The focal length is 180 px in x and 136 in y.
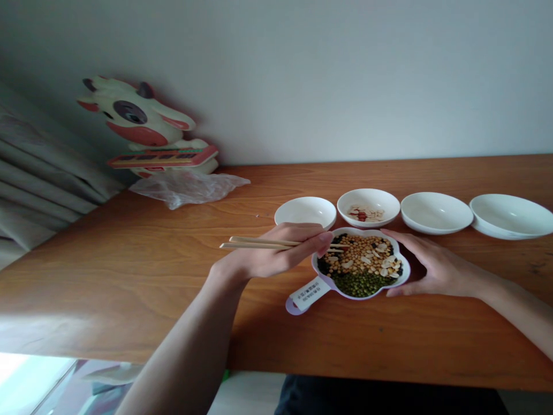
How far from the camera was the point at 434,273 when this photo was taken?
0.20 metres

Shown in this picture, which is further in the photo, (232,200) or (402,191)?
(232,200)

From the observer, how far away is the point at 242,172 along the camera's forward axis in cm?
62.7

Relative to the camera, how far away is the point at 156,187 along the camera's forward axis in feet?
1.85

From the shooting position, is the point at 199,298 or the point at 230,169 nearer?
the point at 199,298

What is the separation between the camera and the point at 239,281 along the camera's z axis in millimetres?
217

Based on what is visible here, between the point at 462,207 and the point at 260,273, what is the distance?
354mm

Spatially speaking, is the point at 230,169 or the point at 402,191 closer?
the point at 402,191

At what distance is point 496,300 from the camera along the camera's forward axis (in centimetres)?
15.1

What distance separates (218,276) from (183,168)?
18.24 inches

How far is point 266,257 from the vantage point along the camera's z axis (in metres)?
0.20

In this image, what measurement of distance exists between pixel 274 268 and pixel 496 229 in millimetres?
344

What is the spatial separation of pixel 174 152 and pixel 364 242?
60.5 centimetres

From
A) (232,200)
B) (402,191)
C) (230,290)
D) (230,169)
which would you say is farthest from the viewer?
(230,169)

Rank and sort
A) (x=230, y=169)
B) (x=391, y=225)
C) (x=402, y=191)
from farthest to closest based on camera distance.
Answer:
(x=230, y=169) > (x=402, y=191) > (x=391, y=225)

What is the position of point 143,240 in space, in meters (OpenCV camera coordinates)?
(-0.277, 0.095, 0.483)

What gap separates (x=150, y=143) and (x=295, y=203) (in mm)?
508

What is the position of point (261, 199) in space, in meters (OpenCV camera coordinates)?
(-0.033, -0.028, 0.492)

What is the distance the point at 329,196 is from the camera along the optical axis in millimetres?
436

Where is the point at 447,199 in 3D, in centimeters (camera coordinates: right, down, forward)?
(31.1, -2.0, 26.1)

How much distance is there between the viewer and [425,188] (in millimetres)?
360

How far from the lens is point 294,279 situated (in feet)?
1.00

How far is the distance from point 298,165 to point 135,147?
485mm
